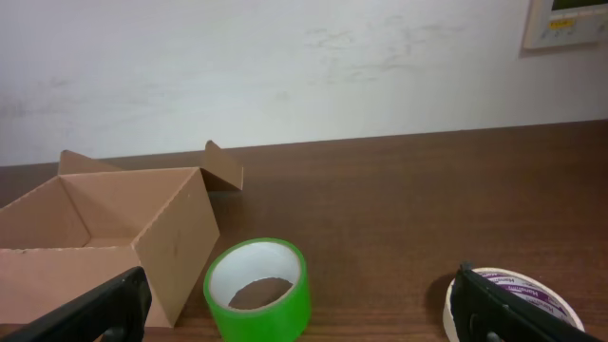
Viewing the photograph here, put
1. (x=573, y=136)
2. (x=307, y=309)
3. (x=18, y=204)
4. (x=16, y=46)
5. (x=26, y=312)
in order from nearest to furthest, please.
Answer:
1. (x=307, y=309)
2. (x=26, y=312)
3. (x=18, y=204)
4. (x=573, y=136)
5. (x=16, y=46)

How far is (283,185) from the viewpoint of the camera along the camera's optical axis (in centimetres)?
48.5

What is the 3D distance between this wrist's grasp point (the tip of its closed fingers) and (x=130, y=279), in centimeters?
4.9

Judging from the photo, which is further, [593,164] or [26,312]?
[593,164]

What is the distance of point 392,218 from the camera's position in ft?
1.26

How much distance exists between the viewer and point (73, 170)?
404mm

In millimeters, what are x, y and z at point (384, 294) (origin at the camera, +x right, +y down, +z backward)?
(78, 117, -289)

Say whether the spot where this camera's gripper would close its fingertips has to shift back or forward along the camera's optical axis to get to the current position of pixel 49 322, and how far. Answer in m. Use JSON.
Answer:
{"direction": "back", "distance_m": 0.033}

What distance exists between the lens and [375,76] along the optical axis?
564 millimetres

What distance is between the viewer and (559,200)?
1.231 ft

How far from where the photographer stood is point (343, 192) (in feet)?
1.47

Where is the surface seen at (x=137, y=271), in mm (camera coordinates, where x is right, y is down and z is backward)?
(-48, 30, -90)

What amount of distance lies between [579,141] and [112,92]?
0.85 metres

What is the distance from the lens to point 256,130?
63.2cm

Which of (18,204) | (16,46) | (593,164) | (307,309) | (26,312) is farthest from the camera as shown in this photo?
(16,46)

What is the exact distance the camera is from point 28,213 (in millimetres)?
339

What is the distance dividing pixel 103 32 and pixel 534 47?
0.77 meters

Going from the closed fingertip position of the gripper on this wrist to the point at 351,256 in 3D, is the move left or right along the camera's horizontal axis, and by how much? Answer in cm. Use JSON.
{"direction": "right", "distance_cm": 5.5}

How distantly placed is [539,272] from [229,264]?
0.29 meters

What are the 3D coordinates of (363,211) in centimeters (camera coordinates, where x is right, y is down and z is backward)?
(8.1, 5.4, -40.4)

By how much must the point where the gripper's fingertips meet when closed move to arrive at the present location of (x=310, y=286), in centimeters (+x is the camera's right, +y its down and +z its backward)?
(0.9, 8.1, -21.2)

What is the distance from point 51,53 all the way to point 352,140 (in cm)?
60.5

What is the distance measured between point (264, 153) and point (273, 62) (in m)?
0.17

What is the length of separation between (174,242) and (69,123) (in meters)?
0.55

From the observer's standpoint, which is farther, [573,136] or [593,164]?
[573,136]

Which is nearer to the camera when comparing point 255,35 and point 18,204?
point 18,204

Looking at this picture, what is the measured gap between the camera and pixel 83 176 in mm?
372
